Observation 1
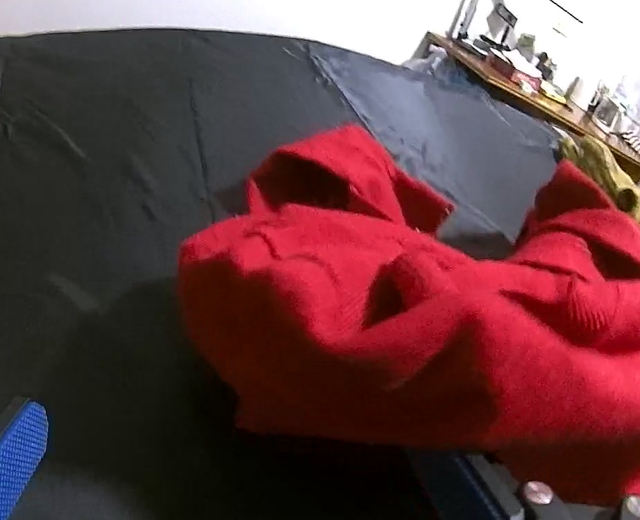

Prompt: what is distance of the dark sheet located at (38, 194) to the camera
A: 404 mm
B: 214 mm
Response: B

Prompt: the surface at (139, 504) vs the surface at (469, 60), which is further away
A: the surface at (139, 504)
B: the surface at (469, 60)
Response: B

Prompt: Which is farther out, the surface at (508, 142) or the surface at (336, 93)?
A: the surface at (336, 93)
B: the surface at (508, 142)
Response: B

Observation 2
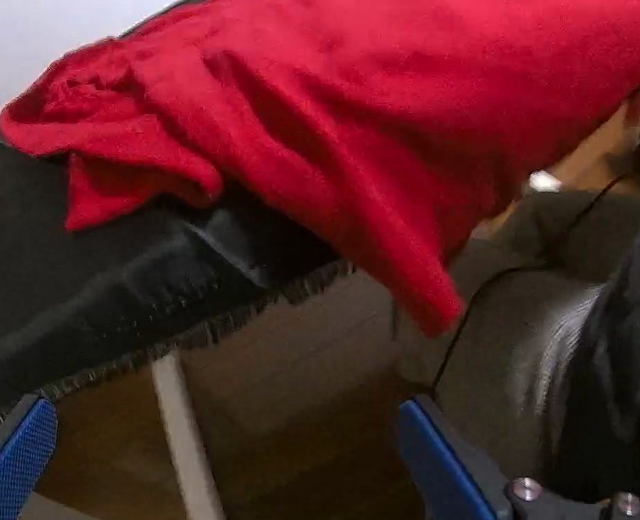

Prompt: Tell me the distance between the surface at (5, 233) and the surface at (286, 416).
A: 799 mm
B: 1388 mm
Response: A

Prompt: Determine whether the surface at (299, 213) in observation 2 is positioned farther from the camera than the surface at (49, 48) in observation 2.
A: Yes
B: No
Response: B

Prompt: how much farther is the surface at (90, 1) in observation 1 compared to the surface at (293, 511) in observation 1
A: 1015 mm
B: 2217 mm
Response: A

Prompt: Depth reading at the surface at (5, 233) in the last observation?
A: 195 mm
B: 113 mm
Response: A

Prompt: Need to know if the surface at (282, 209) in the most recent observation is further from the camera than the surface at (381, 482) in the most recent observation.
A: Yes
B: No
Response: B

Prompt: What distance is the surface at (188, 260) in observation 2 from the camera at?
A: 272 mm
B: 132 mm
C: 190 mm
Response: B

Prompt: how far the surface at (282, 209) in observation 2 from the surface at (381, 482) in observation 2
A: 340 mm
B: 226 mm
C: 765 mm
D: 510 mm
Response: C

